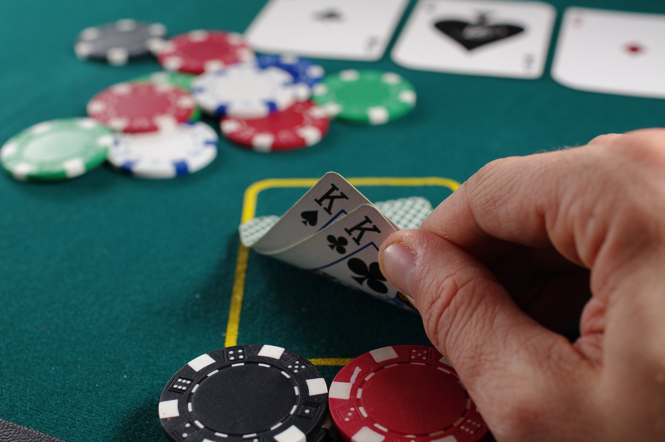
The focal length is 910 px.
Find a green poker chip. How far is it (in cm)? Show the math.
Position in the image: (365, 96)
Edges: (312, 94), (414, 98)
Size in pixels = sqrt((414 - 312)^2 + (98 - 94)^2) = 102 px
Real size ≈ 4.0 cm
Depth = focal length * real size / size in pixels = 910 * 4.0 / 102 = 35.7 cm
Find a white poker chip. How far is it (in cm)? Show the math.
Position in the image: (247, 90)
Edges: (191, 92), (308, 90)
Size in pixels = sqrt((308 - 191)^2 + (92 - 90)^2) = 117 px
Real size ≈ 4.5 cm
Depth = focal length * real size / size in pixels = 910 * 4.5 / 117 = 35.0 cm
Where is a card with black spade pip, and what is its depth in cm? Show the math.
Position in the image: (337, 235)
Edges: (239, 229), (417, 227)
Size in pixels = sqrt((417 - 239)^2 + (229 - 227)^2) = 178 px
Real size ≈ 4.8 cm
Depth = focal length * real size / size in pixels = 910 * 4.8 / 178 = 24.5 cm
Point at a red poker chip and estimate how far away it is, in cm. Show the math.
Position in the image: (280, 128)
Edges: (224, 134), (329, 122)
Size in pixels = sqrt((329 - 224)^2 + (134 - 122)^2) = 106 px
Real size ≈ 3.9 cm
Depth = focal length * real size / size in pixels = 910 * 3.9 / 106 = 33.5 cm
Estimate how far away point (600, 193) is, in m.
0.190
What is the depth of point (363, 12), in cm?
43.9
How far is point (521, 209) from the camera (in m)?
0.203
